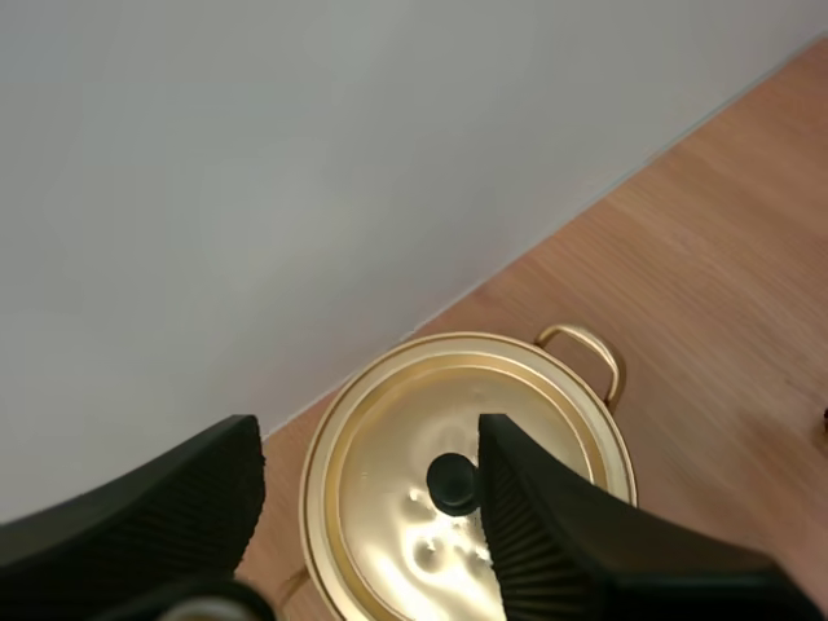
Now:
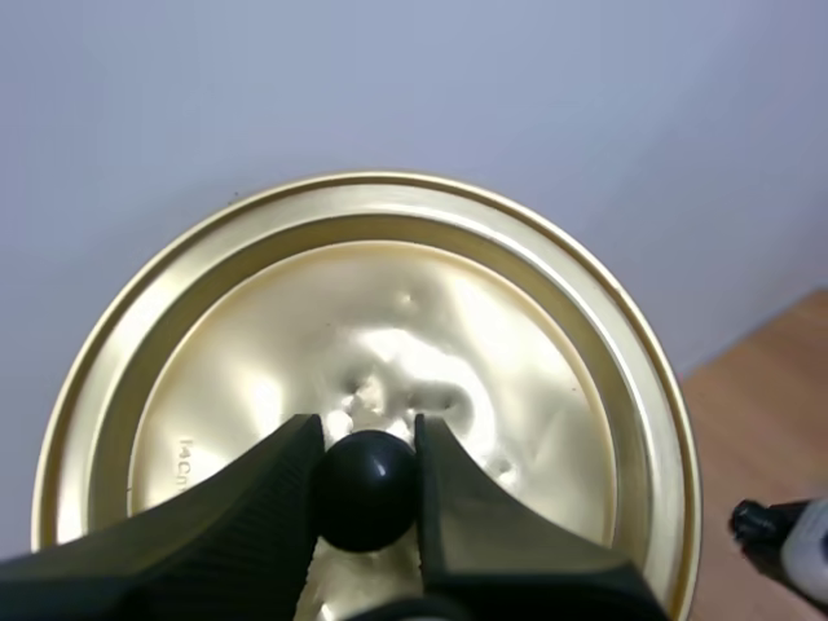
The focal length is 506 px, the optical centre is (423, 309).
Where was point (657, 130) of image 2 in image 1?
out of view
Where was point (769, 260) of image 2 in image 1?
out of view
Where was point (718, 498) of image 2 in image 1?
[751, 258]
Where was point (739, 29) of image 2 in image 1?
out of view
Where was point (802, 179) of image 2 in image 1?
out of view
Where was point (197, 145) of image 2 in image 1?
out of view
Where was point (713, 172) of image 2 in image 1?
out of view
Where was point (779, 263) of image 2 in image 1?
out of view
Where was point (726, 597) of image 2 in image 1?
[757, 369]
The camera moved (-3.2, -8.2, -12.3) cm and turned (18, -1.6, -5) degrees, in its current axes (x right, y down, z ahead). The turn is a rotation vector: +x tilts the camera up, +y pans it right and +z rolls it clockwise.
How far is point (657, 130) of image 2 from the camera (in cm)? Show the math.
In image 1: out of view, so can't triangulate
Depth by eye ≈ 29.3 cm
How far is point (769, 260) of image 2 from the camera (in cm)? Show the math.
In image 1: out of view, so can't triangulate
Depth by eye ≈ 50.2 cm
